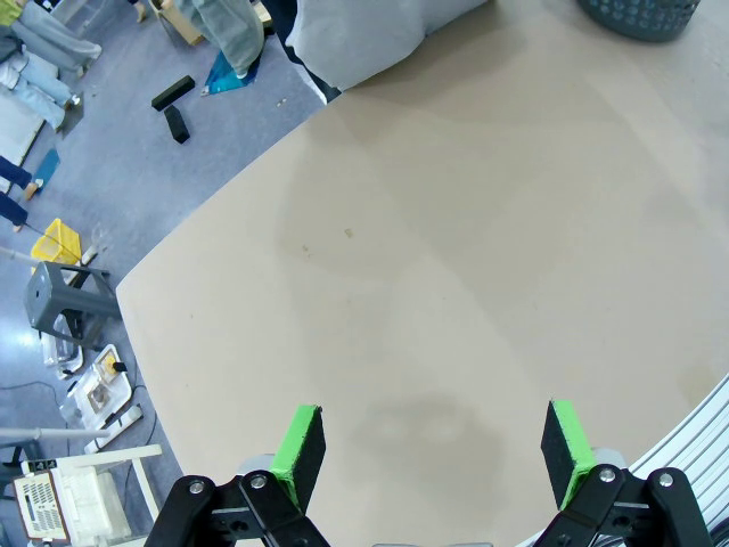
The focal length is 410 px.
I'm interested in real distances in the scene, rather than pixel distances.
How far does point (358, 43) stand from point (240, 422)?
1.610 ft

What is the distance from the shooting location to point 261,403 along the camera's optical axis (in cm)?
47.4

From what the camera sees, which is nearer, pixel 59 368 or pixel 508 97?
pixel 508 97

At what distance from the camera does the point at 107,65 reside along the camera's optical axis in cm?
240.3

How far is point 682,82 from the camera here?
391 millimetres

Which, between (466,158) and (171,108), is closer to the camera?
(466,158)

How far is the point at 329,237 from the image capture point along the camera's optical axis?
0.494 m

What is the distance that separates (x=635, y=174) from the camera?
0.394 meters

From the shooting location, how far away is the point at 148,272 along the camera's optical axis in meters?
0.581

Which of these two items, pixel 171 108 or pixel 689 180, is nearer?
pixel 689 180

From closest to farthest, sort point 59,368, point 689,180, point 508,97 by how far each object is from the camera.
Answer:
point 689,180 → point 508,97 → point 59,368

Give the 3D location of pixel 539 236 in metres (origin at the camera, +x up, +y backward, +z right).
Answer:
(0.046, -0.417, 0.190)

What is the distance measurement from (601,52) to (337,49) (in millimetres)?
358

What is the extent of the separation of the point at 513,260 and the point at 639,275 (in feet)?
0.474

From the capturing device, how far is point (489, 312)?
41.7 centimetres

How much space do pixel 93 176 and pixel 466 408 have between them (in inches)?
99.73

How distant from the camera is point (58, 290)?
4.681 feet

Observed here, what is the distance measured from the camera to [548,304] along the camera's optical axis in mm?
399

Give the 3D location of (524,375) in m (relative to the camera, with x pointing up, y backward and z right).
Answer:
(-0.098, -0.391, 0.164)

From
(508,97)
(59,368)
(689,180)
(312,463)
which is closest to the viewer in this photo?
(312,463)

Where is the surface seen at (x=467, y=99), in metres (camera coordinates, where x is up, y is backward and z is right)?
(0.228, -0.480, 0.132)

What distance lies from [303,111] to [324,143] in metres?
1.287

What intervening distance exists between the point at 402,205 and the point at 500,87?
8.14 inches
